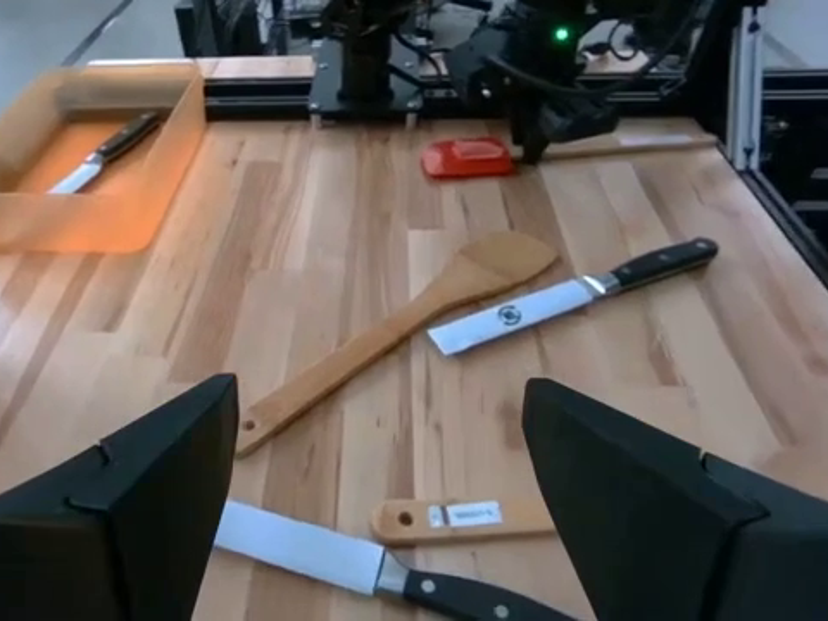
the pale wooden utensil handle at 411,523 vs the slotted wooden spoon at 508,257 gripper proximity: pale wooden utensil handle
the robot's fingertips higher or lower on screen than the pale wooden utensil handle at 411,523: higher
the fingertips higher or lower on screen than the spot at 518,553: higher
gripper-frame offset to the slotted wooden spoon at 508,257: right: 135 mm, down: 59 mm, forward: 362 mm
